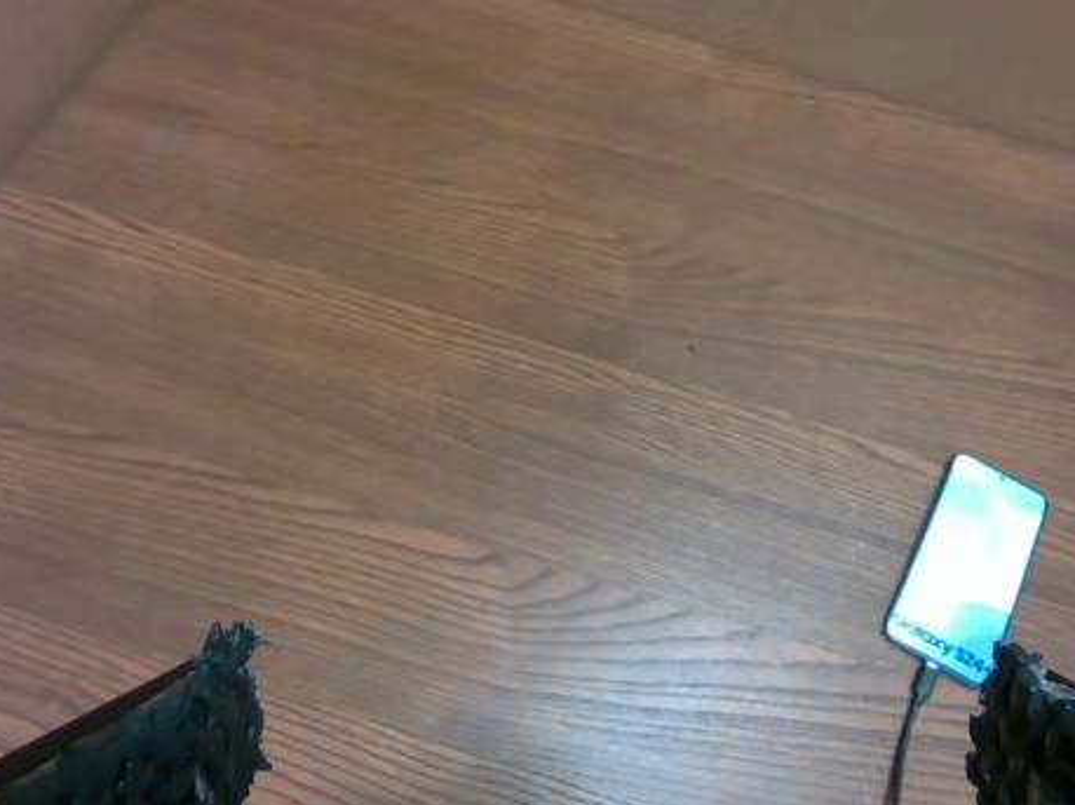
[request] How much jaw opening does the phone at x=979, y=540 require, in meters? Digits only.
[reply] 0.076
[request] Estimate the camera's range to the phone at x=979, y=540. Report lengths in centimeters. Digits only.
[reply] 54.5
